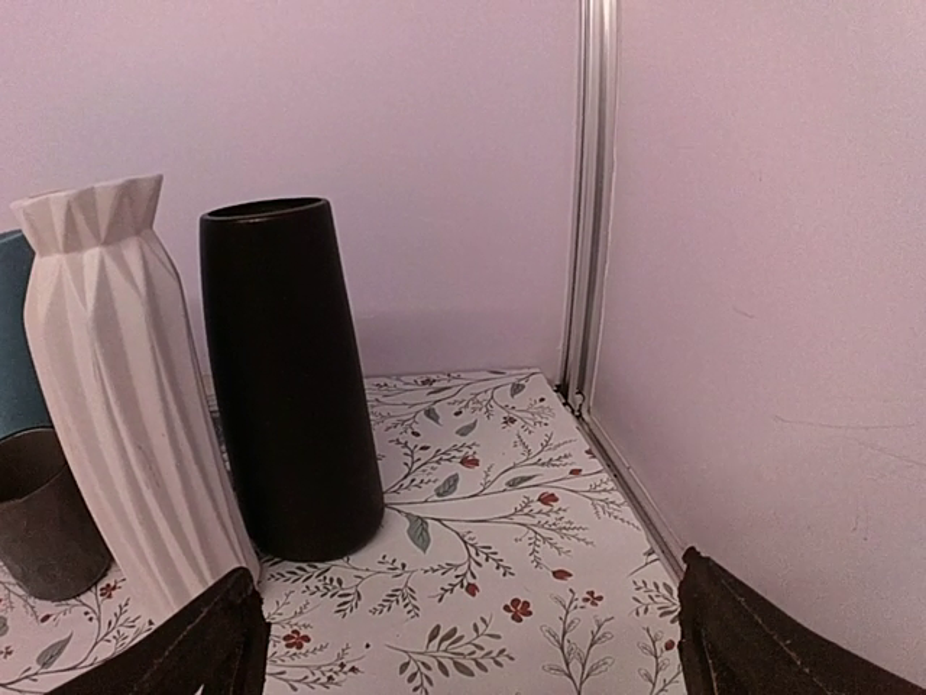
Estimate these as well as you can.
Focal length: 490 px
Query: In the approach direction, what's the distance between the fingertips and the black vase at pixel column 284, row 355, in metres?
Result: 0.149 m
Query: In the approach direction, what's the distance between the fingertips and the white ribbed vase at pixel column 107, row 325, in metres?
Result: 0.082 m
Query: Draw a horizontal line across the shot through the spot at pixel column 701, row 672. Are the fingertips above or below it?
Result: above
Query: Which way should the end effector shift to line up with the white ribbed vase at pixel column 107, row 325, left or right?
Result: left
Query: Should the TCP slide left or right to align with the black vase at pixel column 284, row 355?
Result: left
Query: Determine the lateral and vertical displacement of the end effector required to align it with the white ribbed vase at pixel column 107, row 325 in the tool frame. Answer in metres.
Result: 0.138 m to the left, 0.028 m up
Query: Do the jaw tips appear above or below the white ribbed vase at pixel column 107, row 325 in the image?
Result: below
